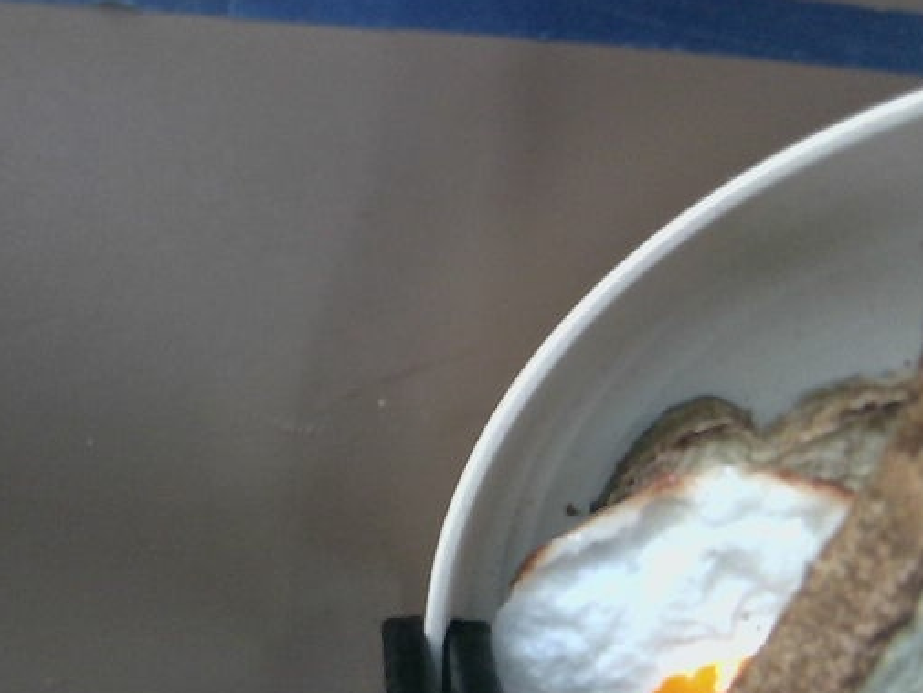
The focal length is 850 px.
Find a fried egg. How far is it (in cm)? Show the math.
Pixel: (631, 620)
Opposite edges: (570, 532), (753, 652)
Span in pixels = √((753 − 570)² + (652 − 532)²) = 219 px
True span ≈ 3.8 cm
Depth = focal length × true span / span in pixels = 850 × 3.8 / 219 = 14.7 cm
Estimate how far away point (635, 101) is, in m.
0.141
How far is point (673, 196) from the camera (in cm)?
14.7
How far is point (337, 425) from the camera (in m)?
0.154
